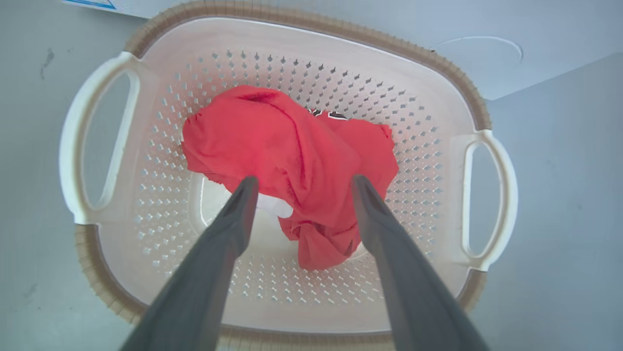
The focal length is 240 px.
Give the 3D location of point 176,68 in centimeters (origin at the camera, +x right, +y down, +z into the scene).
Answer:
(-11.6, -8.9, 20.6)

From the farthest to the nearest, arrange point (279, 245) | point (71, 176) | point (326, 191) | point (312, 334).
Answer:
point (279, 245)
point (326, 191)
point (312, 334)
point (71, 176)

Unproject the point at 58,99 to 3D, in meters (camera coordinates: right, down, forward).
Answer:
(-0.329, -0.094, 0.299)

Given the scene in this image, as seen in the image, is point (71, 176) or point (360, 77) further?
point (360, 77)

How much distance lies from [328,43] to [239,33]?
7.7cm

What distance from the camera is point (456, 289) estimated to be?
193 millimetres

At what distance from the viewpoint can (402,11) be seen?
22.3 cm

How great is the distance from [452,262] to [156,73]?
296 millimetres

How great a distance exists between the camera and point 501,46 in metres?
0.242

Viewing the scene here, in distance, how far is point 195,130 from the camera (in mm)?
250

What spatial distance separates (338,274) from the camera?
0.895 ft

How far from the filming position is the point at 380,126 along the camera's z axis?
0.994 feet

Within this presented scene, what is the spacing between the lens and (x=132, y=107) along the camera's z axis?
0.175m

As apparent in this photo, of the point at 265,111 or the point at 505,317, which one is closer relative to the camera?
the point at 265,111

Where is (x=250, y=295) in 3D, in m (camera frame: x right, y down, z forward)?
(-0.051, 0.108, 0.206)

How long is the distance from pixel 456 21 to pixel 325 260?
267 mm

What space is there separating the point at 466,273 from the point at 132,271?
25.9cm

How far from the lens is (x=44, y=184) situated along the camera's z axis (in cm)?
28.9

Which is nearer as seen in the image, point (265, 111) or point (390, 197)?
point (265, 111)

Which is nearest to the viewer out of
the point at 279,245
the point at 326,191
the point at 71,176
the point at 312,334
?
the point at 71,176

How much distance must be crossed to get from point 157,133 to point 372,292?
9.85 inches

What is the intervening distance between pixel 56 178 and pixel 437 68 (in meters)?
0.455

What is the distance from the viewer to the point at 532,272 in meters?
0.371
